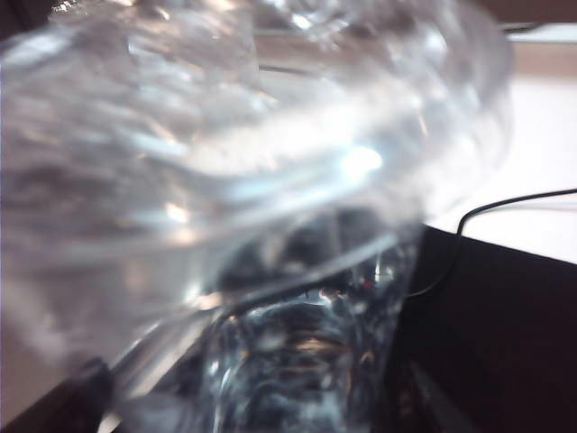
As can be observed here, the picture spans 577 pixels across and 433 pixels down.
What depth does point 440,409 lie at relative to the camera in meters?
0.081

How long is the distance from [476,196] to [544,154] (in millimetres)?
69

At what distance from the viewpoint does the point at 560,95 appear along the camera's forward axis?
0.350 m

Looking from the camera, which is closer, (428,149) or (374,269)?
(374,269)

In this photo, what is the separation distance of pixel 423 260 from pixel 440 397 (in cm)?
14.1

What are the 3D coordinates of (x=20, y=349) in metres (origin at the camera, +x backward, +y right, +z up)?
(-0.198, -0.132, -0.065)

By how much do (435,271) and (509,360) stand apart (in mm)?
55

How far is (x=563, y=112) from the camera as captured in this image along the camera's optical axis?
12.87 inches

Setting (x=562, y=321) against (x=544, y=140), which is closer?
(x=562, y=321)

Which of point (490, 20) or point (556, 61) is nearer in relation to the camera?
point (556, 61)

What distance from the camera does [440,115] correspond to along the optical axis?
1.172 ft

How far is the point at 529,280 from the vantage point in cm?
19.8

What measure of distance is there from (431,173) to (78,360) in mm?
241

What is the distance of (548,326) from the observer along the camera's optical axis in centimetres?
17.7

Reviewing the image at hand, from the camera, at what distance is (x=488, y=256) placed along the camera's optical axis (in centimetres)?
21.4

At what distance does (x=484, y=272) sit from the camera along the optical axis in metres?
0.206

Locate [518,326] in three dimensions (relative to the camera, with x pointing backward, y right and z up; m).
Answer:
(-0.180, 0.098, -0.048)

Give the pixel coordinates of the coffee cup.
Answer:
[297,360]
